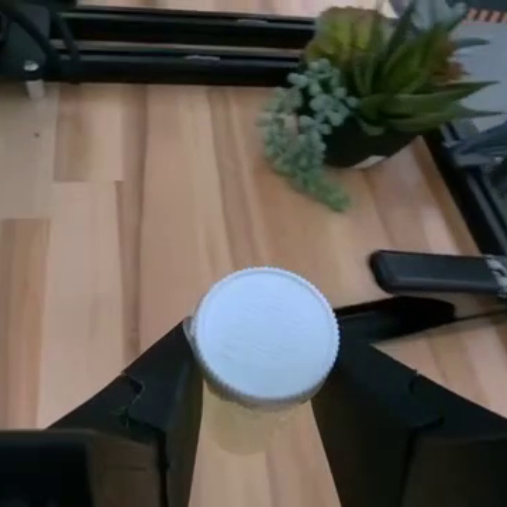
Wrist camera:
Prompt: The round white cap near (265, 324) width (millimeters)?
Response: 28 mm

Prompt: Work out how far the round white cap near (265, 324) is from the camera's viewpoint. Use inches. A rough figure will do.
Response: 3 in

